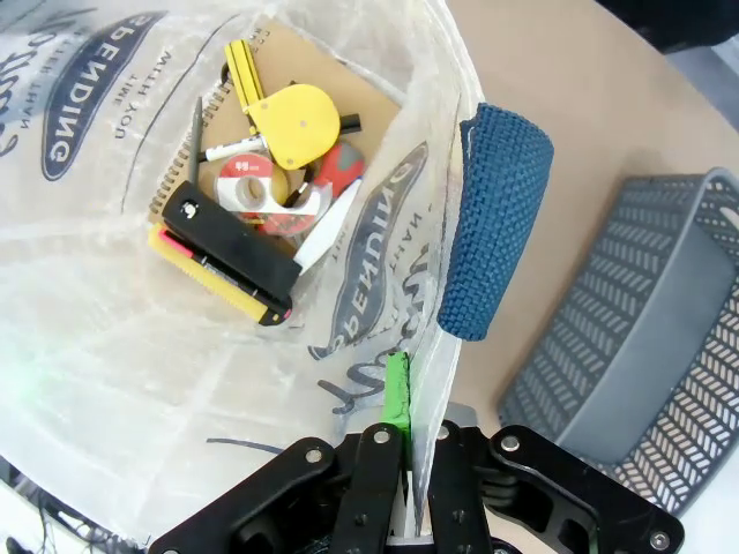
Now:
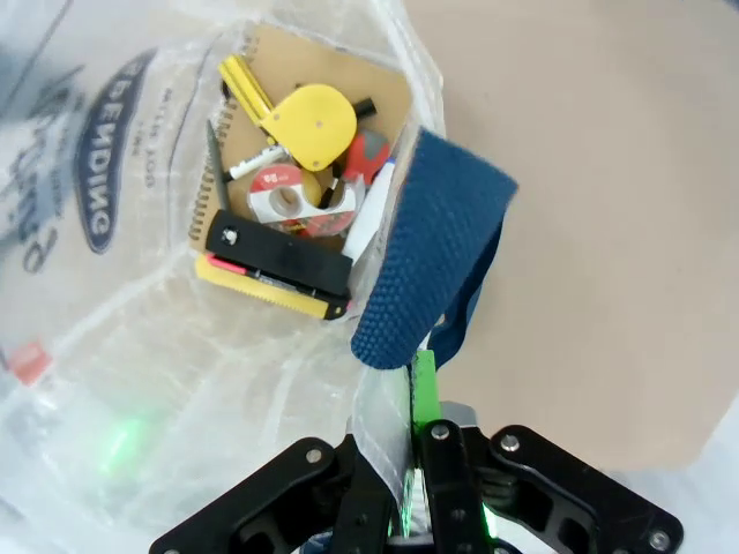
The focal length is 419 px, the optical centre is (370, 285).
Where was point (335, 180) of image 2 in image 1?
[304, 184]
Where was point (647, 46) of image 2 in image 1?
[636, 146]
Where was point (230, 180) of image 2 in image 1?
[203, 161]
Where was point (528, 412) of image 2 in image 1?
hidden
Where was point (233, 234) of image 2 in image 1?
[193, 209]
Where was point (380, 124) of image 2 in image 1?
[360, 141]
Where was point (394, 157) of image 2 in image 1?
[364, 175]
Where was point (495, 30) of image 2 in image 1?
[497, 92]
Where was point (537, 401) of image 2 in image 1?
hidden
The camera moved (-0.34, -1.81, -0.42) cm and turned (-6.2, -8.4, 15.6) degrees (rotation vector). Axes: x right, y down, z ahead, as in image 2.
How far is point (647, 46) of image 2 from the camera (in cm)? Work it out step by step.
Same point in image 1: (636, 146)
Lens distortion: too large to triangulate
Depth ≈ 27.7 cm
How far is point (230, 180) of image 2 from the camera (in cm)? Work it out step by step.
Same point in image 1: (203, 161)
Lens distortion: too large to triangulate
Depth ≈ 32.3 cm
